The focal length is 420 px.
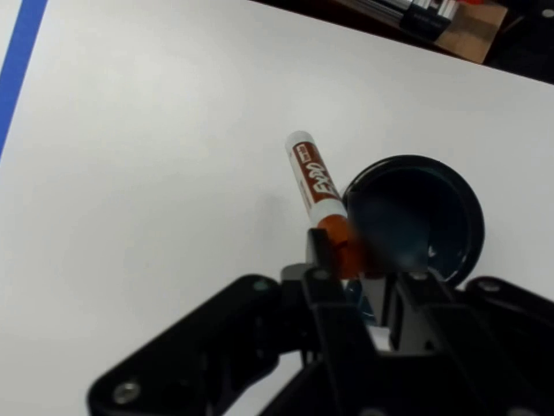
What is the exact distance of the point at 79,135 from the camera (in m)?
0.39

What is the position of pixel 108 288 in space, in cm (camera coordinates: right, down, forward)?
(-15.9, 7.6, 39.3)

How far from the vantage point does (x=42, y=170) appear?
394 millimetres

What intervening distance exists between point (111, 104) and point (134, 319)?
20.3 centimetres

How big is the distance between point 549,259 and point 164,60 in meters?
0.40

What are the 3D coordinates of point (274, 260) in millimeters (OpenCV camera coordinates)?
(-2, 49, 393)

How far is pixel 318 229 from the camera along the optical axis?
166 mm

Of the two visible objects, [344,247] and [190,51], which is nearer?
[344,247]

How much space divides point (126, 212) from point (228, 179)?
101mm

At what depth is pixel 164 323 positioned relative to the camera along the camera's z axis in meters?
0.39

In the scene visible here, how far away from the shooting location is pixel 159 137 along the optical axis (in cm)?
39.4

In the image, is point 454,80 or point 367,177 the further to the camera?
point 454,80

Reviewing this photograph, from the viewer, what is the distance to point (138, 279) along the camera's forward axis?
393 mm

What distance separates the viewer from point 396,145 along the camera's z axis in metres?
0.39

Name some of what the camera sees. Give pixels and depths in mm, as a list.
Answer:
- marker (312, 174): 209 mm

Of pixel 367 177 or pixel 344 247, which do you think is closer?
pixel 344 247

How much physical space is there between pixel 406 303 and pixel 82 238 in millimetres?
354

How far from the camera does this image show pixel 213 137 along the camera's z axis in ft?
1.29
